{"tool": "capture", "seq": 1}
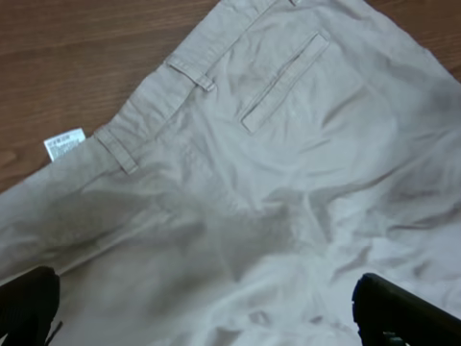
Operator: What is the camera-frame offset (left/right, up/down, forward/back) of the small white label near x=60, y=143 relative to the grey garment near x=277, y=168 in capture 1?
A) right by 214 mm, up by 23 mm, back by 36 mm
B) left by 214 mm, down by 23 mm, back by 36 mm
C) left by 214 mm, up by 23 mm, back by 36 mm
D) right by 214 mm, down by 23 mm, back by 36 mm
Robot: C) left by 214 mm, up by 23 mm, back by 36 mm
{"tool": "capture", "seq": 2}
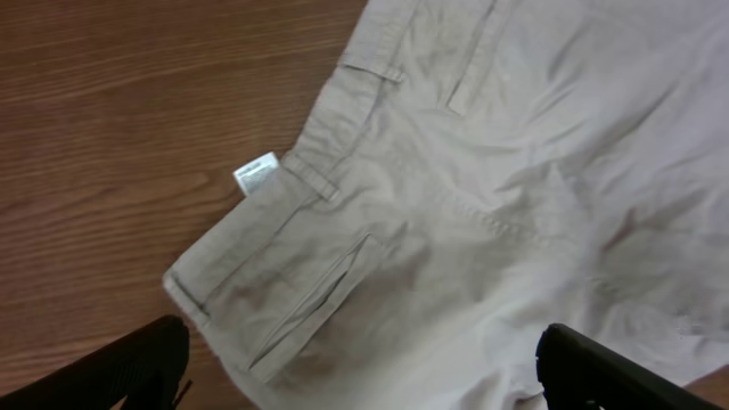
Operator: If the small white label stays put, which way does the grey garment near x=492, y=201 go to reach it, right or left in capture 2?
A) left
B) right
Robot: A) left
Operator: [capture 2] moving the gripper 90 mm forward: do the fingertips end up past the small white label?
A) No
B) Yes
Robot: A) No
